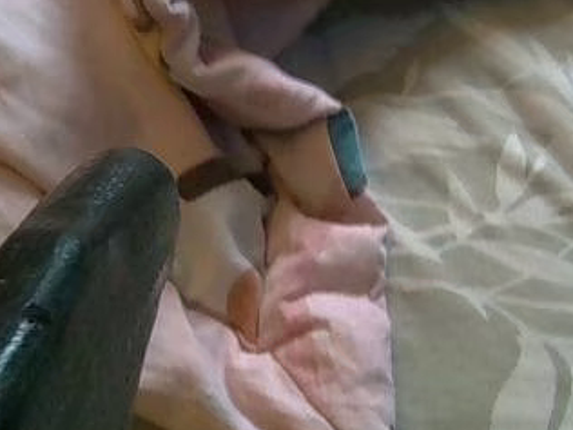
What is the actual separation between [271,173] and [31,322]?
204mm

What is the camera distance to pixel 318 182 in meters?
0.27

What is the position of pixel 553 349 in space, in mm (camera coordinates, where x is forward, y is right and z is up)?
(254, 95, -48)

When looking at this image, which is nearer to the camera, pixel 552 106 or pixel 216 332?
pixel 216 332

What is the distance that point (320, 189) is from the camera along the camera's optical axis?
26.6 centimetres

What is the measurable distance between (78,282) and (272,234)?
0.19 meters

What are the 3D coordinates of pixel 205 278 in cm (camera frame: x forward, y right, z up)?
(25.0, -2.7, -2.1)

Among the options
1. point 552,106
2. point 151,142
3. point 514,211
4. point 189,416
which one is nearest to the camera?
point 189,416

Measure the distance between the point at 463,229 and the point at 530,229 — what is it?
27mm

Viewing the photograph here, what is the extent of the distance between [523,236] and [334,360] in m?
0.09

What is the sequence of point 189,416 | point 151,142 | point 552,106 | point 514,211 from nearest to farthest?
point 189,416, point 151,142, point 514,211, point 552,106

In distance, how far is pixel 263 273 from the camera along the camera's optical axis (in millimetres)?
257

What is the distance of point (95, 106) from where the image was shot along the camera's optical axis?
0.798ft

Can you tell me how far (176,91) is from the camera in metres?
0.25

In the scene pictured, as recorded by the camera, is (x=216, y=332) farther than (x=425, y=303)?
No

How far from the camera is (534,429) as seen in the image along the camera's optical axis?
0.24 m

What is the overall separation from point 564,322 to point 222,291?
12.3 centimetres

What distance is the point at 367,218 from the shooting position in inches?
10.66

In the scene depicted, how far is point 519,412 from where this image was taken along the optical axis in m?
0.24

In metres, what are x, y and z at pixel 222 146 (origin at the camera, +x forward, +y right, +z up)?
(0.259, -0.022, 0.024)

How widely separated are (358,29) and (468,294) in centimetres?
13.7

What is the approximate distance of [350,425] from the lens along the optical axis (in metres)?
0.23

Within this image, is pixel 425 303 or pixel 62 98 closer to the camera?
pixel 62 98
